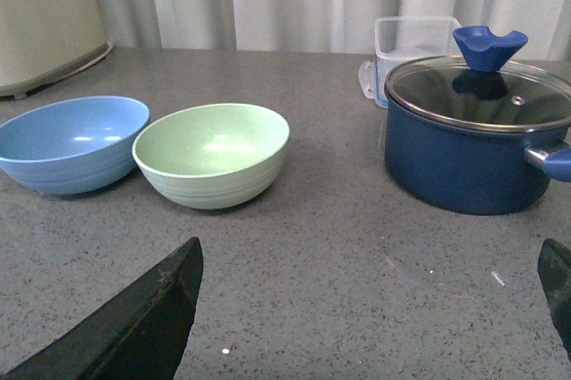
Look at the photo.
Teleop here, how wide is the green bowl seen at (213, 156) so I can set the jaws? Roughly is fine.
Edge to edge, the green bowl seen at (213, 156) spans 126 mm.

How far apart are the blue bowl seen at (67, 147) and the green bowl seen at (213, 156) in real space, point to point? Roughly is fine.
Measured point to point, the blue bowl seen at (67, 147) and the green bowl seen at (213, 156) are 157 mm apart.

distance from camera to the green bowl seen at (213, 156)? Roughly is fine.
The distance from the camera to the green bowl seen at (213, 156) is 422 mm.

